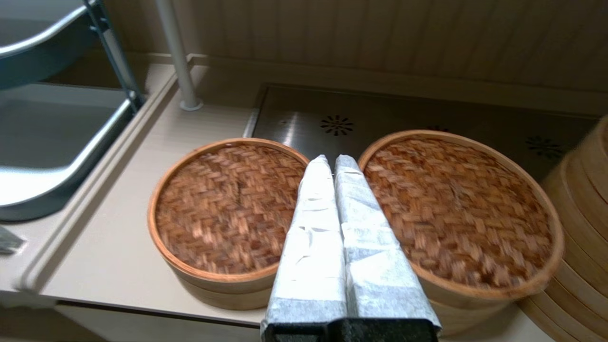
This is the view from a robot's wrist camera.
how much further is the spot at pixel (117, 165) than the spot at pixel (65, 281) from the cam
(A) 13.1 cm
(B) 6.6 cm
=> (A) 13.1 cm
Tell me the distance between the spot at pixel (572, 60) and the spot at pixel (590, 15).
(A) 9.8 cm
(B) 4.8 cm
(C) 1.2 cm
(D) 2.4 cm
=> (A) 9.8 cm
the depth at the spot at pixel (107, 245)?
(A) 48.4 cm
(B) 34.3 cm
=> (A) 48.4 cm
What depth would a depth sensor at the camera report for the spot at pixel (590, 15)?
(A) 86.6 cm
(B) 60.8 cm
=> (B) 60.8 cm
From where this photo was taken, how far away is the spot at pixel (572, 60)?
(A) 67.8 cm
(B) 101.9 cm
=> (A) 67.8 cm
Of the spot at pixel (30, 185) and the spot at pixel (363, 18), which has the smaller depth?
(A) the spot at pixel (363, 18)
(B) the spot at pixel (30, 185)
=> (B) the spot at pixel (30, 185)
